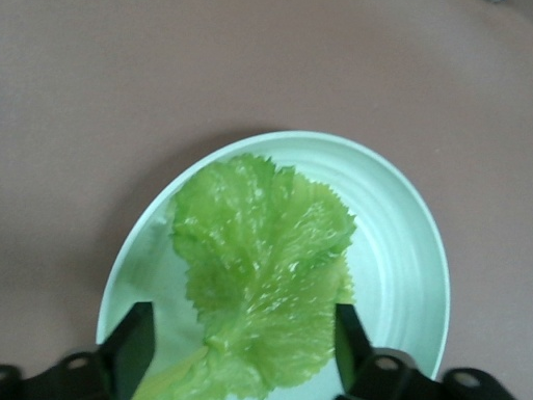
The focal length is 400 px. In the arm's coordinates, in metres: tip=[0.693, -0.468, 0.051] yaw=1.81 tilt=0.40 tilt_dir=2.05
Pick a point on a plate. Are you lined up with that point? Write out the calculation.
Plate: pixel (401, 261)
Where the gripper would land: (226, 316)
Gap right in the picture ≈ 0.113 m
Gap up in the picture ≈ 0.013 m
Picture right, in the arm's axes = (cos(yaw), sin(yaw)) = (cos(1.81), sin(1.81)) = (-0.237, 0.972)
Picture up, in the arm's axes = (-sin(yaw), cos(yaw)) = (-0.972, -0.237)
Move = gap right * picture right + gap up * picture up = 0.113 * (-0.237, 0.972) + 0.013 * (-0.972, -0.237) = (-0.039, 0.107) m
Goal = tip + move = (0.693, -0.468) + (-0.039, 0.107) = (0.654, -0.361) m
Length of the move = sqrt((-0.039)^2 + 0.107^2) = 0.114 m
Lined up (within 0.02 m)? 0.114 >= 0.02, so no
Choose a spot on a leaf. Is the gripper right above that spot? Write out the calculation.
Leaf: pixel (261, 261)
Where the gripper would land: (226, 316)
Gap right in the picture ≈ 0.020 m
Gap up in the picture ≈ 0.023 m
Picture right, in the arm's axes = (cos(yaw), sin(yaw)) = (cos(1.81), sin(1.81)) = (-0.237, 0.972)
Picture up, in the arm's axes = (-sin(yaw), cos(yaw)) = (-0.972, -0.237)
Move = gap right * picture right + gap up * picture up = 0.020 * (-0.237, 0.972) + 0.023 * (-0.972, -0.237) = (-0.027, 0.014) m
Goal = tip + move = (0.693, -0.468) + (-0.027, 0.014) = (0.666, -0.454) m
Length of the move = sqrt((-0.027)^2 + 0.014^2) = 0.030 m
Lined up (within 0.02 m)? 0.030 >= 0.02, so no
